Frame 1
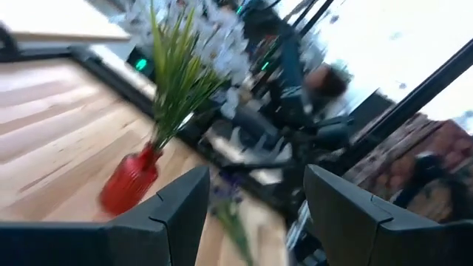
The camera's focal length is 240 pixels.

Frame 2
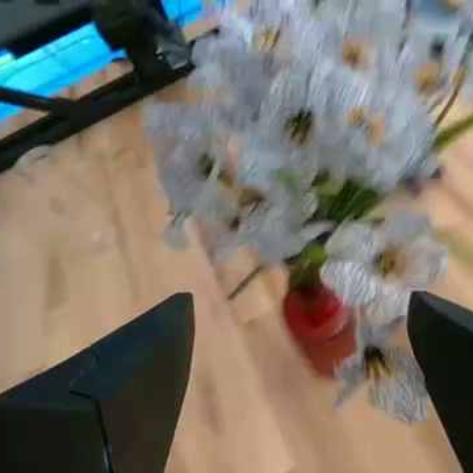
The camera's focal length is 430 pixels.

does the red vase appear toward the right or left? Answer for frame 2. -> Right.
